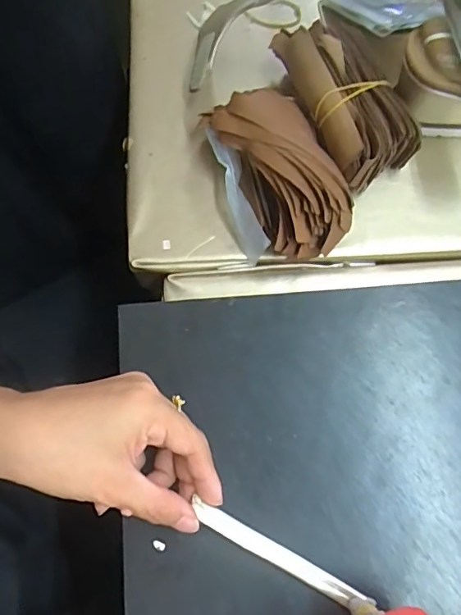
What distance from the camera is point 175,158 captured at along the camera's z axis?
0.402 metres

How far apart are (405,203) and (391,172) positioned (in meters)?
0.029

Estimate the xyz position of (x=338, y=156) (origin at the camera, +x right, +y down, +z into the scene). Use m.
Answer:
(0.081, -0.113, 0.363)

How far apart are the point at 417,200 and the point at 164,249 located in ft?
0.678

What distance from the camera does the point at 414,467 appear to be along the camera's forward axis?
1.003ft

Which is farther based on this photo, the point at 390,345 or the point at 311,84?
the point at 311,84

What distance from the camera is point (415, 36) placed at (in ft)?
1.155

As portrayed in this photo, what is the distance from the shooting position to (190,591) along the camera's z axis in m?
0.290

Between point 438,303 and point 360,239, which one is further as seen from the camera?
point 360,239

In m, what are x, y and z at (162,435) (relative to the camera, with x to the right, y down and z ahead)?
(-0.036, 0.067, 0.252)

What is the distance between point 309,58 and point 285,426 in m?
0.272

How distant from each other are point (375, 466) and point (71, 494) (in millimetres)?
182

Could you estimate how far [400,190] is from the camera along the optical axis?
0.392 metres

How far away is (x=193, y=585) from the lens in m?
0.291

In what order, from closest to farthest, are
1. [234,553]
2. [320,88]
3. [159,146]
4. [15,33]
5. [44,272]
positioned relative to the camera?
[234,553], [15,33], [320,88], [159,146], [44,272]

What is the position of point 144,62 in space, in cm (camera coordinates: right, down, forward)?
(-7.7, -22.0, 43.5)

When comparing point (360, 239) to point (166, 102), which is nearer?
point (360, 239)

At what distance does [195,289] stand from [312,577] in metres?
0.207

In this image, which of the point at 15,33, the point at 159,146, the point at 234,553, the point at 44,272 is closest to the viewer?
the point at 234,553

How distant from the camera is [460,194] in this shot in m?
0.392

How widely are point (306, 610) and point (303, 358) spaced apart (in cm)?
15.0

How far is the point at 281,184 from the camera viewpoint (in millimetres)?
338

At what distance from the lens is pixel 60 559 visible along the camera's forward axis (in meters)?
0.441
